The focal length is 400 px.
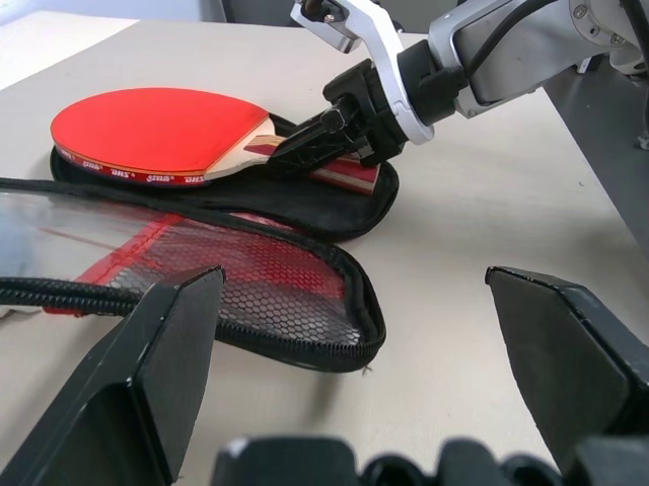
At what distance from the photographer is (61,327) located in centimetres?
21.1

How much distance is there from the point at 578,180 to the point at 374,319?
248mm

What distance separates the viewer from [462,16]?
21.5 cm

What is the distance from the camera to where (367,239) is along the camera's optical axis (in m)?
0.270

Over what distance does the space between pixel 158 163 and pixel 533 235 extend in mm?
260

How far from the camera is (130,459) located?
0.203 feet

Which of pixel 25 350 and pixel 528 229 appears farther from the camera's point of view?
pixel 528 229

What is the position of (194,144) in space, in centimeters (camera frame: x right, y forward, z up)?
(-9.5, 29.0, 7.4)

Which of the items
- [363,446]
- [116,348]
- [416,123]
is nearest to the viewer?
[116,348]

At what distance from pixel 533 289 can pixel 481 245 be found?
7.60 inches

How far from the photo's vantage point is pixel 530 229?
0.921ft

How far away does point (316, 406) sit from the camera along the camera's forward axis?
0.592 feet

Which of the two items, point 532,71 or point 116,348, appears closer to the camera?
point 116,348

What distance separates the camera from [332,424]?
0.174 metres

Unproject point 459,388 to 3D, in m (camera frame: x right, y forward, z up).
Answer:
(0.063, 0.187, -0.067)

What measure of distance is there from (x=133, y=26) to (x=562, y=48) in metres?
0.683

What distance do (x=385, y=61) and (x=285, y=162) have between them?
9.6 cm

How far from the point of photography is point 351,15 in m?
0.228

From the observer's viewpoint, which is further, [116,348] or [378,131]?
[378,131]

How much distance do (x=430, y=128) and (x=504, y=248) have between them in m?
0.093

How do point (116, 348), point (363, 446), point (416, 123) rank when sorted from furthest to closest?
1. point (416, 123)
2. point (363, 446)
3. point (116, 348)

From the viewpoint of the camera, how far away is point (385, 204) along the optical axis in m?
0.286

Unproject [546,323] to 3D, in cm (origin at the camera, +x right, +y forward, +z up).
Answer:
(4.3, 7.8, -1.5)
